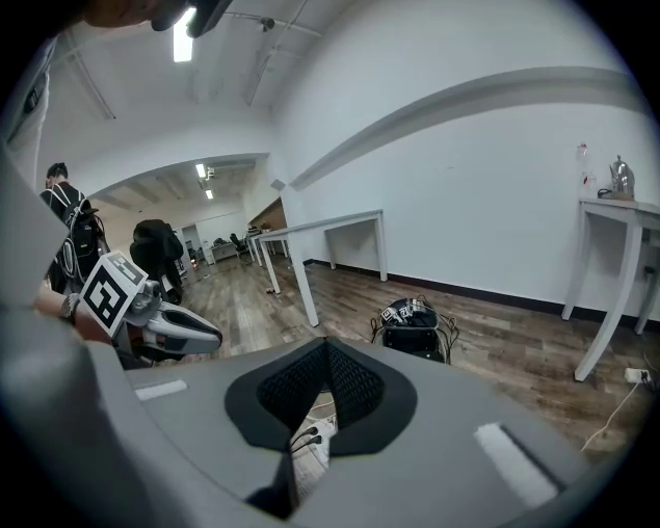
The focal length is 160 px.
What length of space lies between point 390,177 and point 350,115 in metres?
0.704

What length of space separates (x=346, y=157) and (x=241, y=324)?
2078 mm

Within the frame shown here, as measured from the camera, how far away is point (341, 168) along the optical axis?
166.2 centimetres

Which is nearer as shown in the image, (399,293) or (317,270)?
(399,293)

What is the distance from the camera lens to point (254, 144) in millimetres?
2123

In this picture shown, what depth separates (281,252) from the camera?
4.554m

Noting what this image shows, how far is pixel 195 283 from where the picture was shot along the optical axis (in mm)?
3438

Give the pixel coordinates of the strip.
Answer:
[314,444]

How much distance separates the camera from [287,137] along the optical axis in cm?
204.6

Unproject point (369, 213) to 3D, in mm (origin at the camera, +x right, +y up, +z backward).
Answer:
(363, 462, -1372)

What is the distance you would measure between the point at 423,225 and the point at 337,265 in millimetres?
1440

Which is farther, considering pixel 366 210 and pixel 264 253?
pixel 264 253

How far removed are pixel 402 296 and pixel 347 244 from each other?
3.329ft

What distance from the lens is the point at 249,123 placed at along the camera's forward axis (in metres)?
1.973

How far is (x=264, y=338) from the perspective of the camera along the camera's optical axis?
1.119m

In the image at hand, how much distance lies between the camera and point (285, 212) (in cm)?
287.9

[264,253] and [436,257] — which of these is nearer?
[436,257]

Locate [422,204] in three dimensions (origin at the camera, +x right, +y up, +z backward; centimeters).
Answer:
(75.4, 48.3, -111.8)
